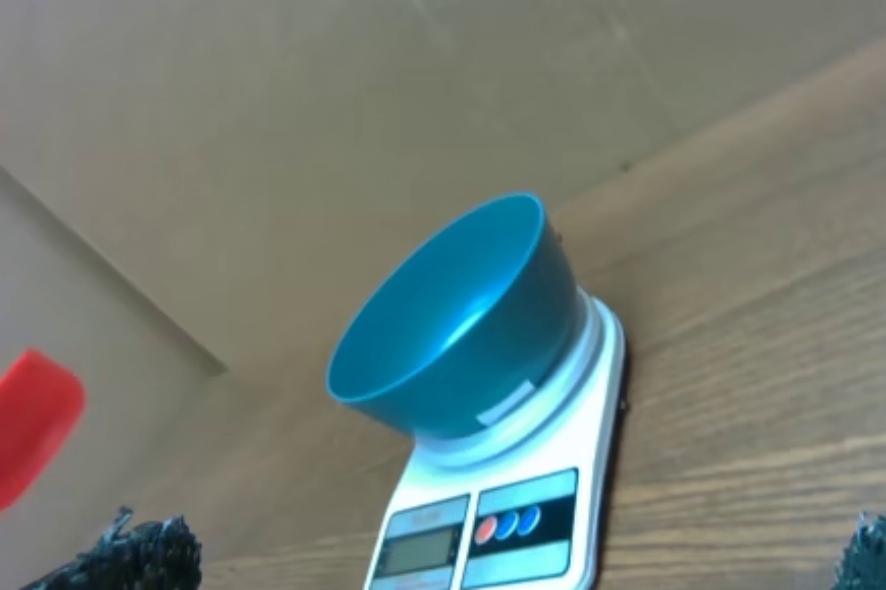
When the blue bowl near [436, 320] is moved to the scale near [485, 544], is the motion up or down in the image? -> Down.
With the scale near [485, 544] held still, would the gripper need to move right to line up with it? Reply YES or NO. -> NO.
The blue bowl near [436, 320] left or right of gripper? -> Left.
